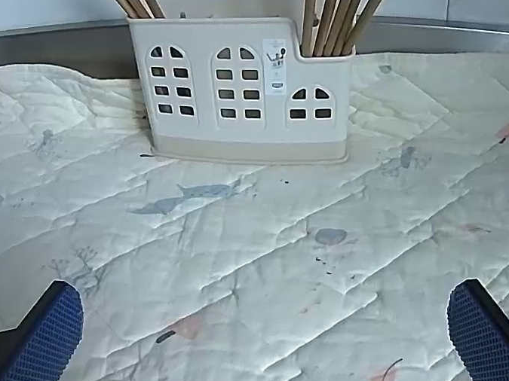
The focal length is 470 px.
Prompt: Planning a pinch grasp: is the basket seen at (227, 87) narrower than the 10 centimetres finger gap?
Response: no

Prompt: Estimate the distance from the camera to the basket seen at (227, 87). (in cm)
Response: Looks like 39.6 centimetres.

